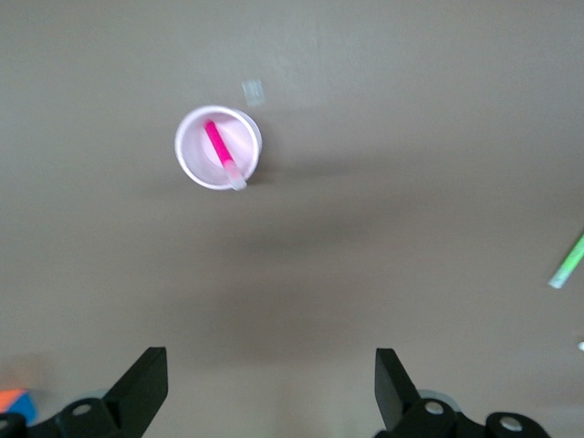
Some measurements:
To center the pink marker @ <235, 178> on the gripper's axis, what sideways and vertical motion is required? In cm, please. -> left: 5.6 centimetres, up: 9.1 centimetres
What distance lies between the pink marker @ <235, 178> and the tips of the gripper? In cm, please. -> 26.4 centimetres
